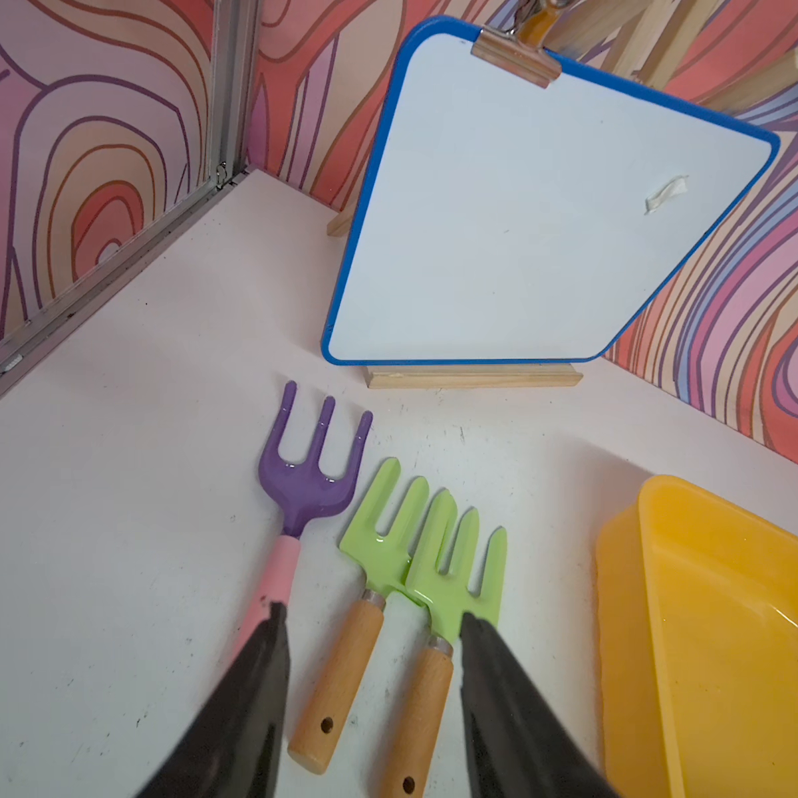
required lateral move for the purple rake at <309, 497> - Left
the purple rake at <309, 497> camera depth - 12.2 inches
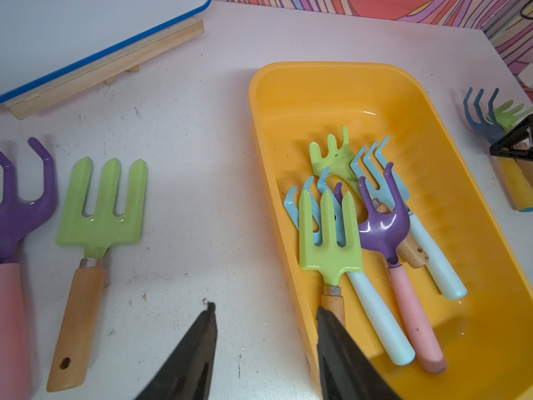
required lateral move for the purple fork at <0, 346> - Left
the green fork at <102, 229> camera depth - 8.5 inches
